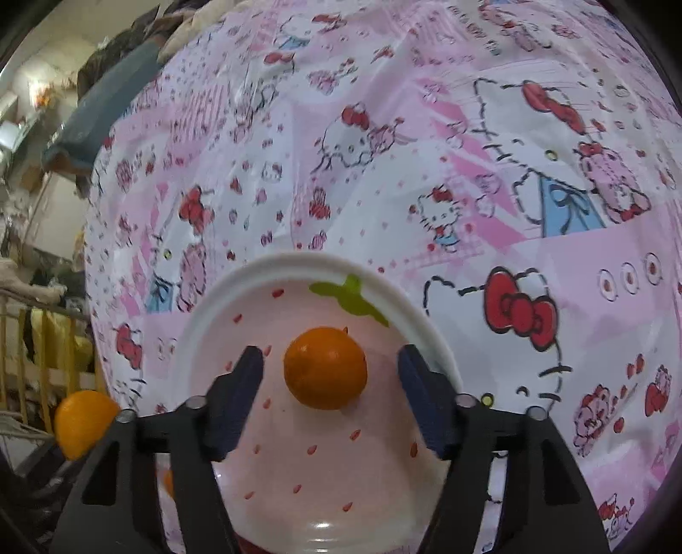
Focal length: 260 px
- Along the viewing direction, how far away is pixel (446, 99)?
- It's 14.7 cm away.
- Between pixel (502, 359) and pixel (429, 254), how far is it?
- The distance is about 6.7 cm.
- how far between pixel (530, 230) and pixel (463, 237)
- Somewhere around 4.0 cm.
